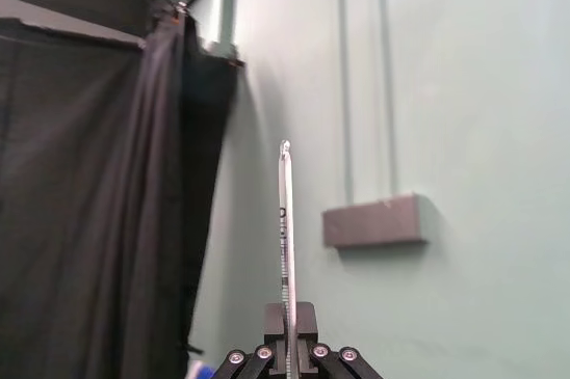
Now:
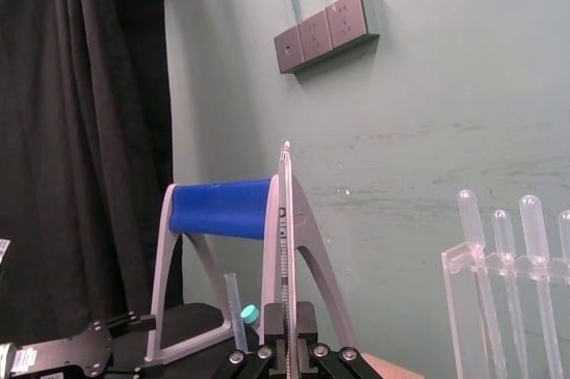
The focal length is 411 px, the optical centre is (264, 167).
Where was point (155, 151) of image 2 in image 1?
[182, 285]
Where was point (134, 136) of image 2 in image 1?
[168, 276]
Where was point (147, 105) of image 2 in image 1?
[185, 238]
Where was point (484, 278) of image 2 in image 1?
out of view
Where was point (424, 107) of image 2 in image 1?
[471, 328]
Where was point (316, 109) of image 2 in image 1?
[354, 291]
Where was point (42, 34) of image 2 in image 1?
[107, 157]
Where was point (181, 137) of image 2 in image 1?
[210, 272]
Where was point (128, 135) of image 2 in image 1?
[162, 274]
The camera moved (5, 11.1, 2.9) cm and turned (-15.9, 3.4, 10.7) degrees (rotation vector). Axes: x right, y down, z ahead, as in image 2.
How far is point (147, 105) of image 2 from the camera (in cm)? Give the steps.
Match in image 1: (185, 238)
Lens distortion: small
Without the rotation = (185, 238) rotated by (15.9, -3.4, -10.7) degrees = (165, 140)
Disparity in y = 140 - 105 = 35 px
Pixels from centre = 140 - 167 = -27 px
Depth = (focal length * move down - pixels from centre * move ahead) / disparity = (411 * 11.1 - (-27) * 2.9) / 35 = (4562.1 - (-78.3)) / 35 = 4640.4 / 35 = 132.6 cm
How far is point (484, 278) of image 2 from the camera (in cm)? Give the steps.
Match in image 1: out of view, so can't triangulate
Depth by eye ~ 34.3 cm
